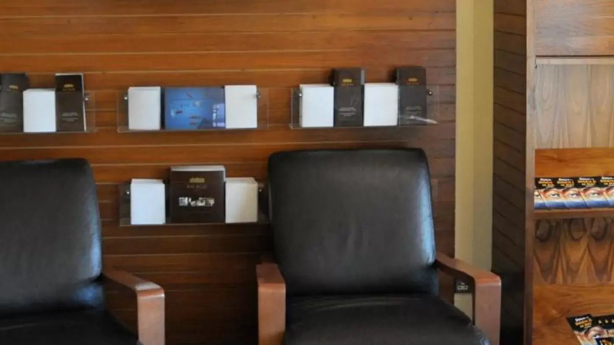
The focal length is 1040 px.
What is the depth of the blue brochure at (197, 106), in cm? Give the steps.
Edges: (162, 109), (225, 109)
Real span ≈ 25.1 cm
Span in the image = 225 - 162 = 63 px
Distance from the camera = focal length * real span / span in the image = 1040 * 25.1 / 63 = 414.3 cm
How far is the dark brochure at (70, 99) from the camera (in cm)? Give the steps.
Edges: (69, 73), (72, 133)
Real span ≈ 23.6 cm
Span in the image = sqrt((72 - 69)^2 + (133 - 73)^2) = 60 px
Distance from the camera = focal length * real span / span in the image = 1040 * 23.6 / 60 = 409.1 cm
